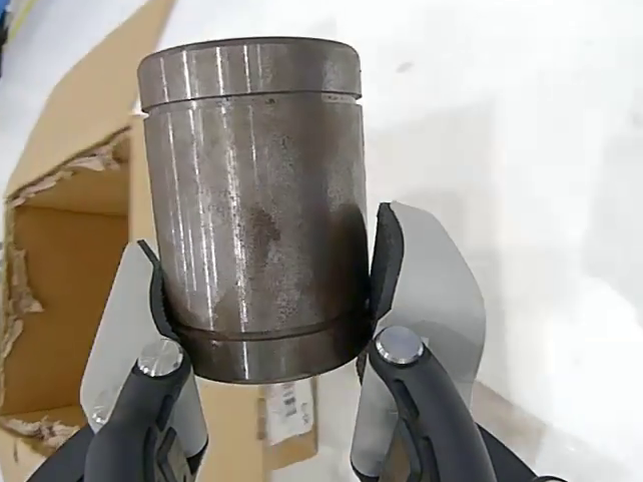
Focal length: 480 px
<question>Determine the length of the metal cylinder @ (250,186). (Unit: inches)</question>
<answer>~2.8 in</answer>
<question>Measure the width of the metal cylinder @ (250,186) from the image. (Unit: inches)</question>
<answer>~1.9 in</answer>
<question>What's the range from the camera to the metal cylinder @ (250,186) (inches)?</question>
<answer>~3.9 in</answer>
